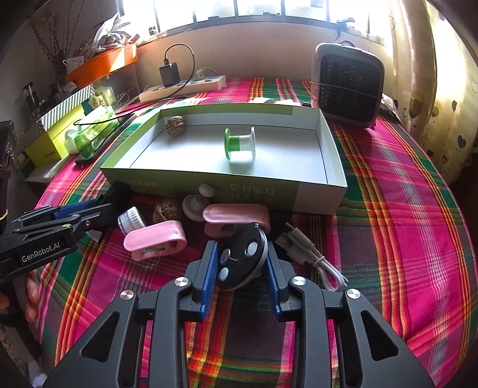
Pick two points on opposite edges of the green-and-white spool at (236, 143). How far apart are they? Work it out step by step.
True size ~ 3.1 cm
Endpoints: (224, 143), (255, 143)
Size in the image = 255 - 224 = 31 px
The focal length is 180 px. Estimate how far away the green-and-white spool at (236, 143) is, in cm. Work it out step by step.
Depth = focal length * true size / size in the image = 180 * 3.1 / 31 = 18.0 cm
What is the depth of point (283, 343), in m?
0.086
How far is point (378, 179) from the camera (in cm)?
16.5
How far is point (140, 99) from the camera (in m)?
0.434
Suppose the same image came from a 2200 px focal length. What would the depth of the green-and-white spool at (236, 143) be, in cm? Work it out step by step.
Depth = focal length * true size / size in the image = 2200 * 3.1 / 31 = 220.0 cm
